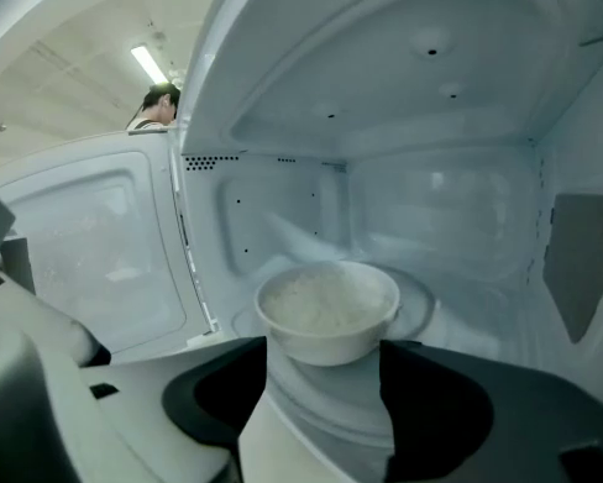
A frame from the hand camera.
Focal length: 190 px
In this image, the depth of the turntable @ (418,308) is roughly 16 centimetres.
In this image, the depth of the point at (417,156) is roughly 22 centimetres.
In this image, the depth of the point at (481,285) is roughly 16 centimetres.
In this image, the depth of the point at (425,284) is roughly 20 centimetres.
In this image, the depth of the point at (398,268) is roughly 25 centimetres.
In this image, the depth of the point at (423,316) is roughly 15 centimetres.
